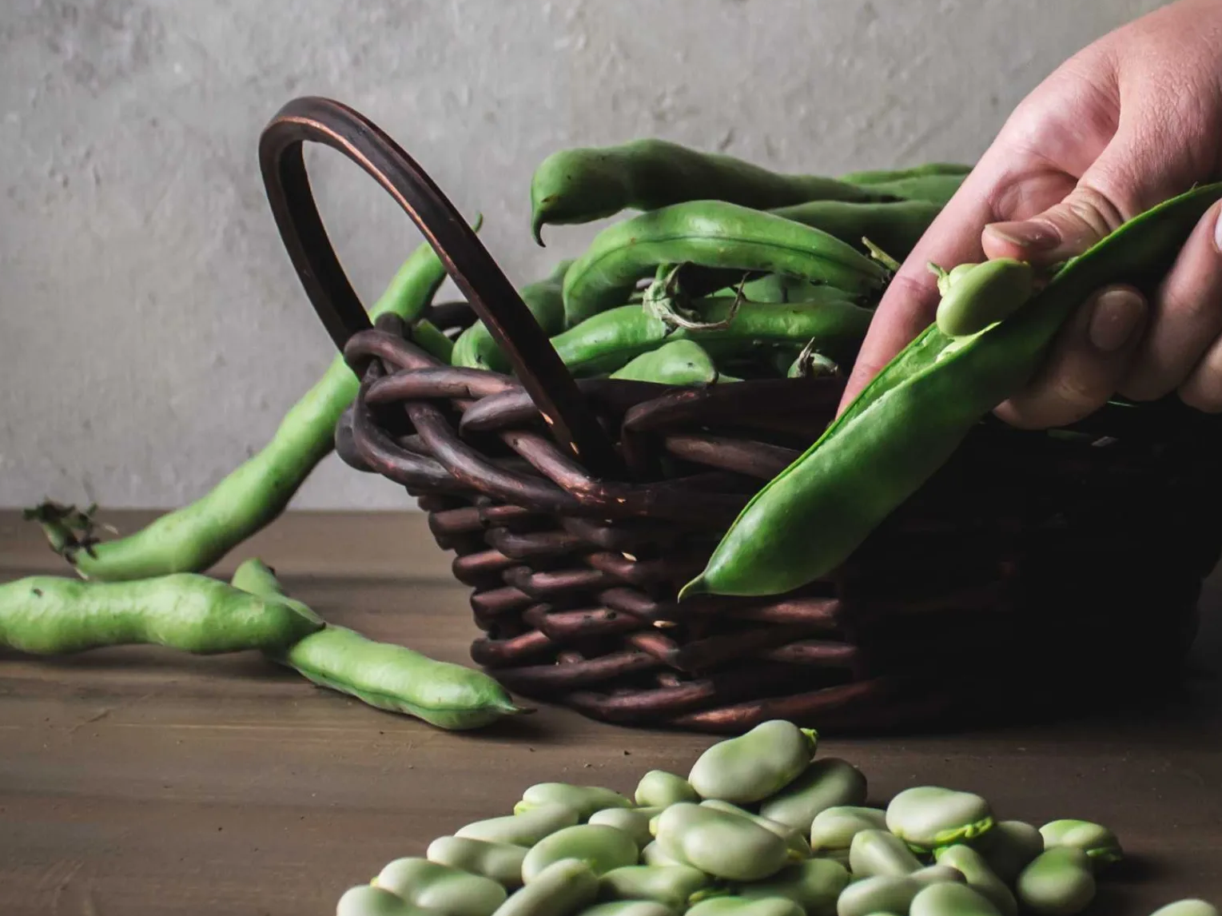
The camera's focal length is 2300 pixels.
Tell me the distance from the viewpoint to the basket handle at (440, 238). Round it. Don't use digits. Fifty-six centimetres.
